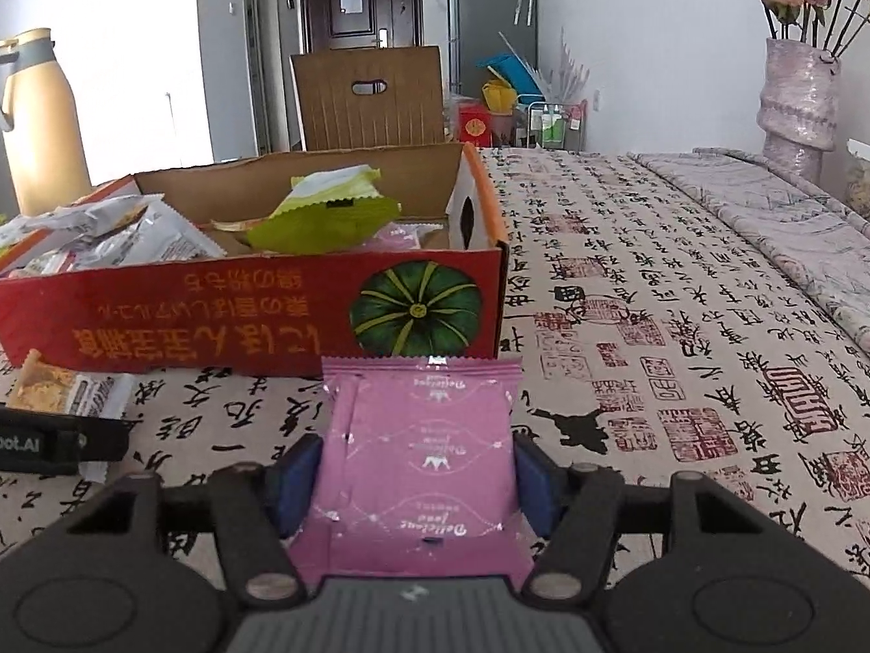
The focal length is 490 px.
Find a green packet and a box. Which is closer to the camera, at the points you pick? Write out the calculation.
Green packet: pixel (329, 211), depth ≈ 18.2 cm
Box: pixel (257, 314), depth ≈ 21.9 cm
Compare the depths: 18.2 < 21.9
Closer to the camera: green packet
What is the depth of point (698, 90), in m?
0.951
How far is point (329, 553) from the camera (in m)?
0.107
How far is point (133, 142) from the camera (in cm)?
250.1
